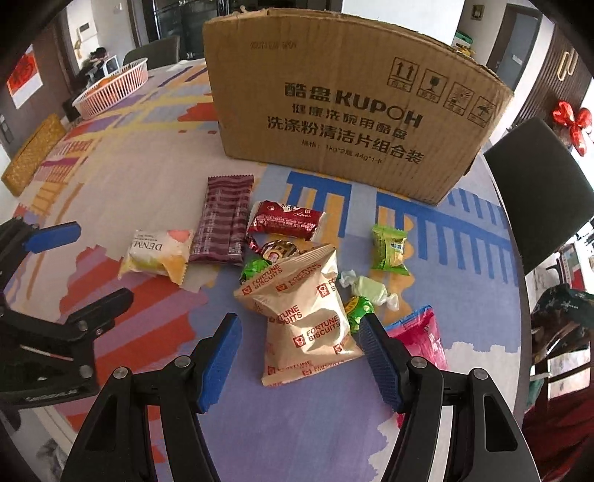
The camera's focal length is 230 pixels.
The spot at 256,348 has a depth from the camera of 145 millimetres.
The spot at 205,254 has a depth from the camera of 165 millimetres.
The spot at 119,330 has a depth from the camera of 139 millimetres.
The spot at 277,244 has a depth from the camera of 163 millimetres.
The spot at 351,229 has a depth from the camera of 191 millimetres.
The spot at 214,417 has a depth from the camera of 120 millimetres.
